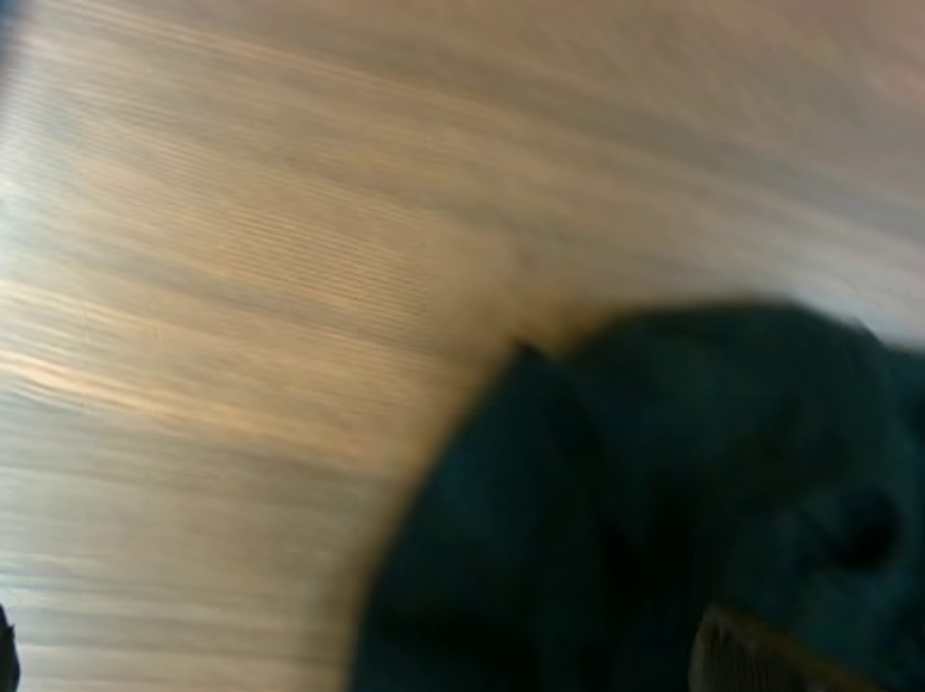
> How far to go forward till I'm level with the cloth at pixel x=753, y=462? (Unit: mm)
173 mm
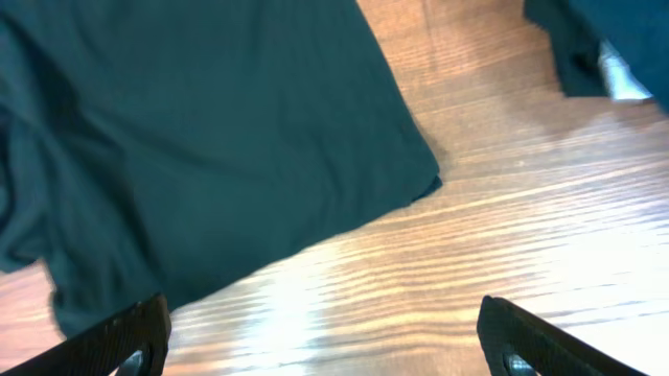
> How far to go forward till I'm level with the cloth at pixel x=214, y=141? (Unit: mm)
281 mm
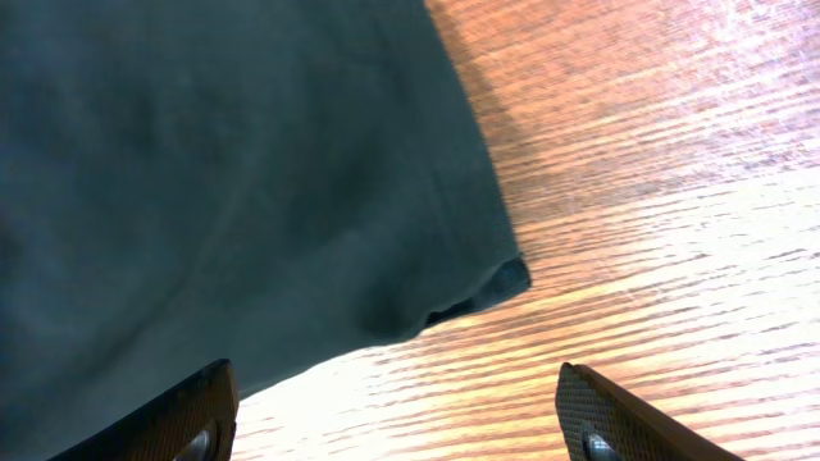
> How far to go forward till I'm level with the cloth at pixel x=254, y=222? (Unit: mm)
48 mm
